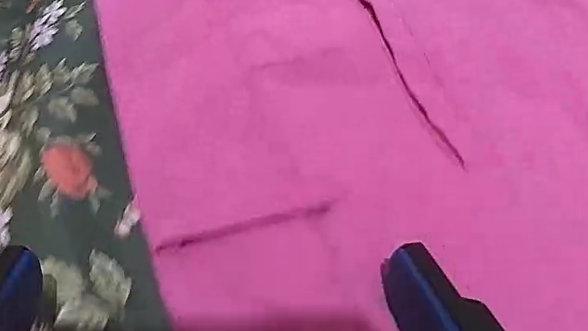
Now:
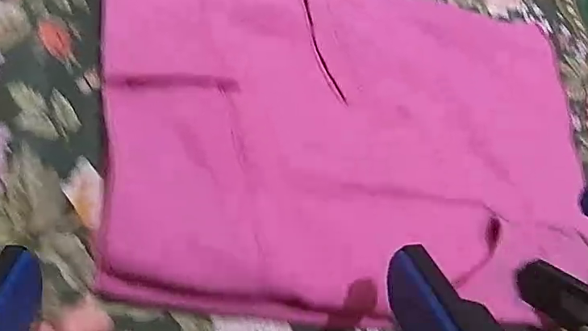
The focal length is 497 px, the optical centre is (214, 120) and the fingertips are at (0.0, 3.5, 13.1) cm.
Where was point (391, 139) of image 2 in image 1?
[515, 179]
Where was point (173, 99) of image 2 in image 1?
[246, 255]
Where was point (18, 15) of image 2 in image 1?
[12, 142]
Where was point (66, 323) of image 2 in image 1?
out of view
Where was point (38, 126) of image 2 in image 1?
[82, 312]
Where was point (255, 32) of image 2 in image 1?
[323, 88]
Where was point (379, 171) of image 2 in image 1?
[516, 242]
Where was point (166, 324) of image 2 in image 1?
out of view
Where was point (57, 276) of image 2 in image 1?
out of view
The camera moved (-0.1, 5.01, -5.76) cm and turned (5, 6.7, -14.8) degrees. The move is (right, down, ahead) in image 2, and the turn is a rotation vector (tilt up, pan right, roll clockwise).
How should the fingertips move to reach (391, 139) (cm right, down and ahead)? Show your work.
In image 1: (515, 179)
Lens distortion: too large to triangulate
Depth by eye ≈ 20.0 cm
Right of the camera ≈ 7.5 cm
Down from the camera ≈ 0.8 cm
Offset = (right, down, depth) - fingertips = (7.5, 0.8, 20.0) - (0.0, 3.5, 13.1) = (7.5, -2.7, 6.9) cm
Between the fingers? no
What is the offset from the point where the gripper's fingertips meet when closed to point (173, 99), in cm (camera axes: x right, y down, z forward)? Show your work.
In image 1: (246, 255)
Lens distortion: small
Corrected for the turn = (246, 255) rotated by (-5, -6.7, 14.8) degrees = (146, 299)
Shift in y = 299 - 99 = 200 px
Pixels from centre = 299 - 120 = 179 px
Depth = (focal length × move down - pixels from centre × move ahead) / shift = (497 × 5.01 - 179 × (-5.76)) / 200 = (2489.97 - (-1031.04)) / 200 = 3521.01 / 200 = 17.6 cm
Right of the camera = (x - centre x) × depth / focal length = (173 - 214) × 17.6 / 497 = -1.5 cm
Down from the camera = (y - centre y) × depth / focal length = (99 - 120) × 17.6 / 497 = -0.7 cm
Offset = (right, down, depth) - fingertips = (-1.5, -0.7, 17.6) - (0.0, 3.5, 13.1) = (-1.5, -4.2, 4.5) cm
Between the fingers? no
